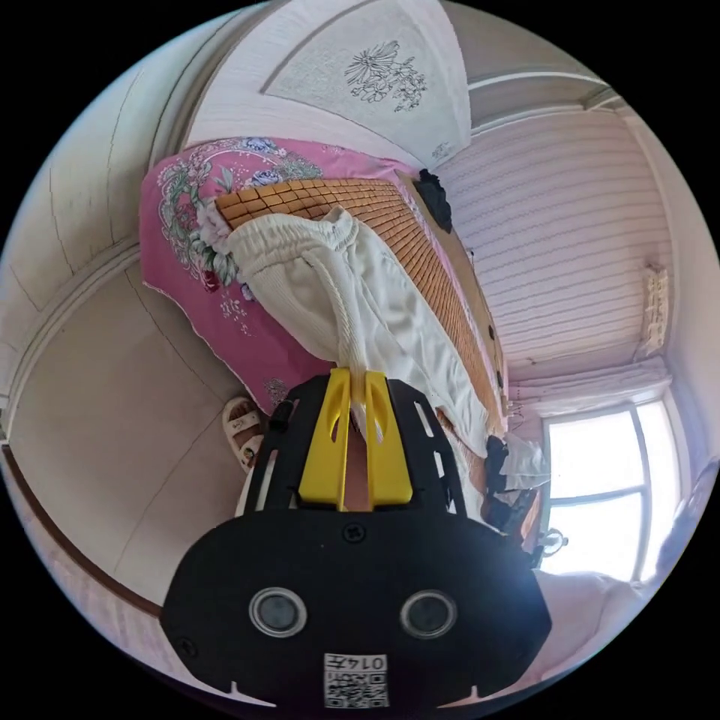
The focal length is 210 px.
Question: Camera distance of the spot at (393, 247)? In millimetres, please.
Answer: 515 millimetres.

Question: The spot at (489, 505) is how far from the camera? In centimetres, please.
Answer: Close to 79.4 centimetres.

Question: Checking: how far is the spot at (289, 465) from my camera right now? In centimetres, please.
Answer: I'd estimate 6.7 centimetres.

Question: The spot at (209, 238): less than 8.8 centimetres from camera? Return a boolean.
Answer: False

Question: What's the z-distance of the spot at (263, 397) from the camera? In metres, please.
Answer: The spot at (263, 397) sits about 0.426 metres away.

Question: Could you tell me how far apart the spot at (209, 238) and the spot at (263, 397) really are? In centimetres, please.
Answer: Estimated: 32.8 centimetres.

